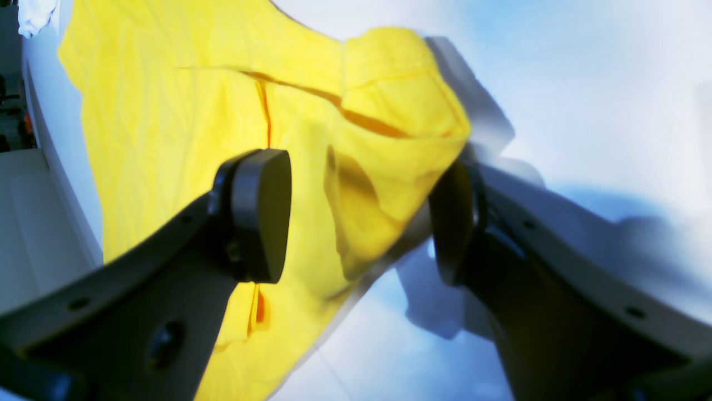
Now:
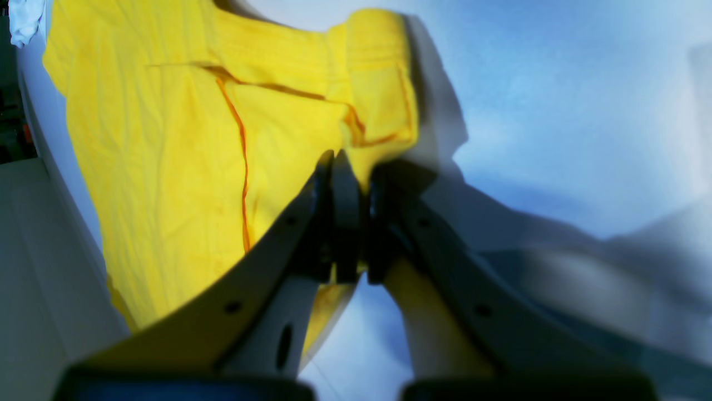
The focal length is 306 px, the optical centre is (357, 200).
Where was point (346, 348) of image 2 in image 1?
[353, 334]
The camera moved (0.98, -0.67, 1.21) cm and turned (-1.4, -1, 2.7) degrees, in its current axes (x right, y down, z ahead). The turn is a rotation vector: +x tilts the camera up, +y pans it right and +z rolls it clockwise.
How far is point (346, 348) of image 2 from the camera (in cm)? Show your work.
Same point in image 1: (353, 334)
Lens distortion: small
Corrected for the turn = (353, 334) rotated by (1.4, 1, -2.7) degrees = (364, 325)
Shift in y = 325 - 348 = -23 px
Pixels from centre = 325 - 200 = 125 px
Depth = (focal length * move down - pixels from centre * move ahead) / shift = (306 * (-0.67) - 125 * 1.21) / (-23) = (-205.02 - 151.25) / (-23) = -356.27 / (-23) = 15.5 cm
